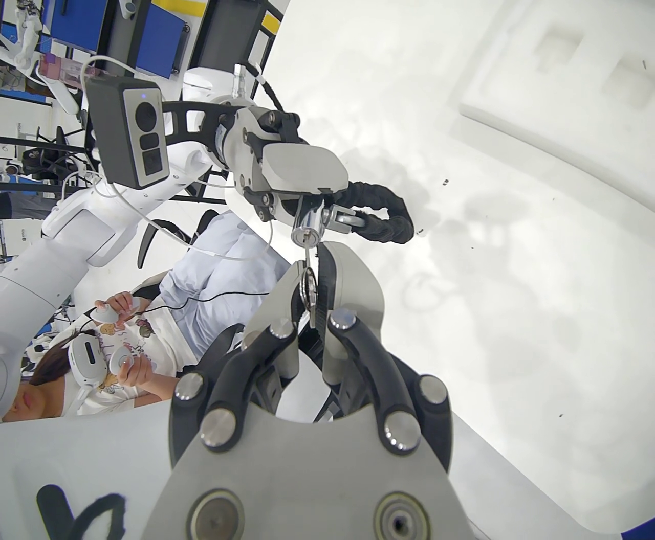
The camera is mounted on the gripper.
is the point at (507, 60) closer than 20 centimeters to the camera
No.
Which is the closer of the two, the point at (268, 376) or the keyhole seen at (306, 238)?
The point at (268, 376).
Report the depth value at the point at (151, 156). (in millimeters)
172 millimeters.
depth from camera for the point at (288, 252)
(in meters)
0.555 meters.
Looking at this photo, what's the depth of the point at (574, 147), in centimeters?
25.9 centimeters.
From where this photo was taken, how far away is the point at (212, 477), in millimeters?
48 millimeters.
